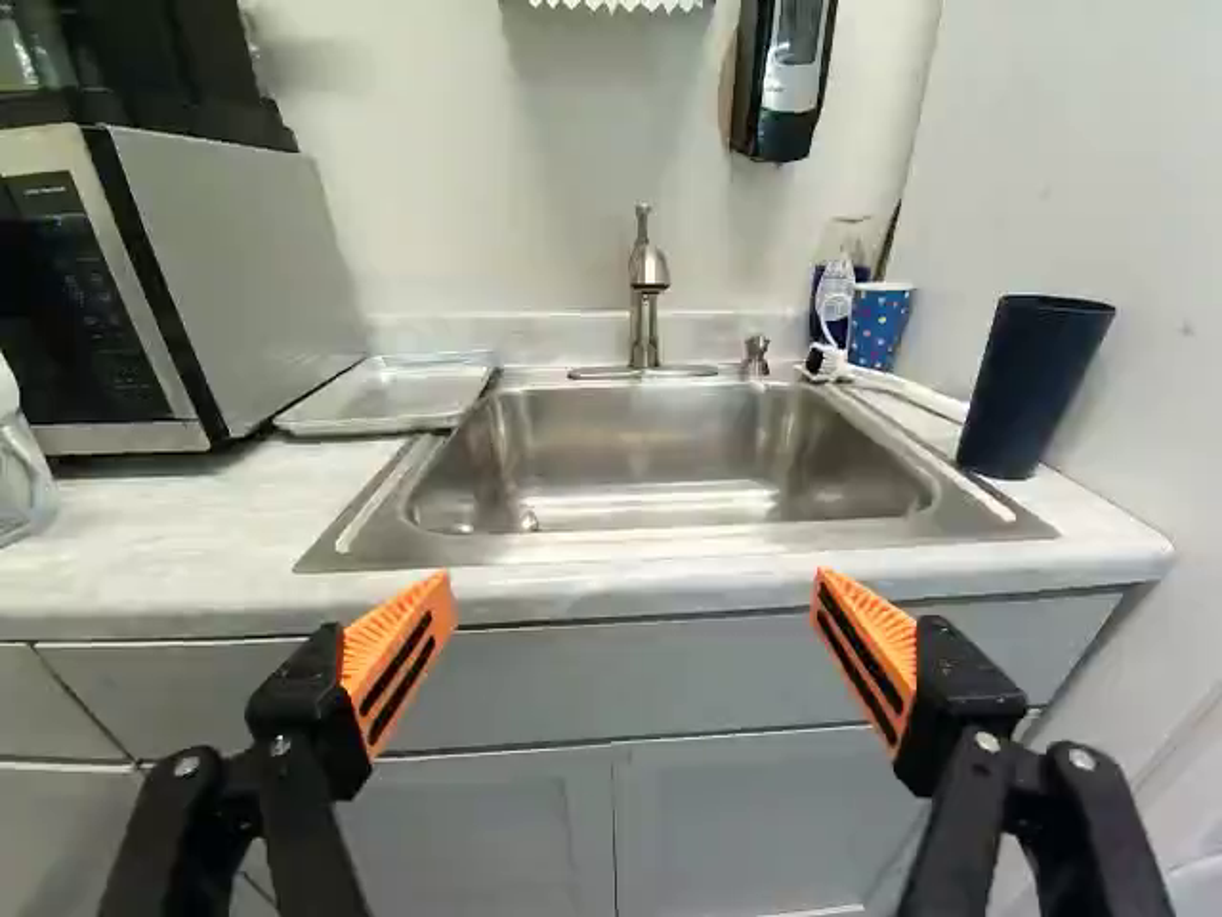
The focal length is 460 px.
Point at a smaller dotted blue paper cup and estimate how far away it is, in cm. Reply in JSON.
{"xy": [884, 304], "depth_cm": 68.9}
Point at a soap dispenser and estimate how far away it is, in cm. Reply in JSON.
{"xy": [783, 56], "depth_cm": 60.8}
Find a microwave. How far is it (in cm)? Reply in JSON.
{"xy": [176, 287], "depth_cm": 43.6}
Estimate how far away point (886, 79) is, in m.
0.696
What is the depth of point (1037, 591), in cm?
37.6
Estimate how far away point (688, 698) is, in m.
0.414
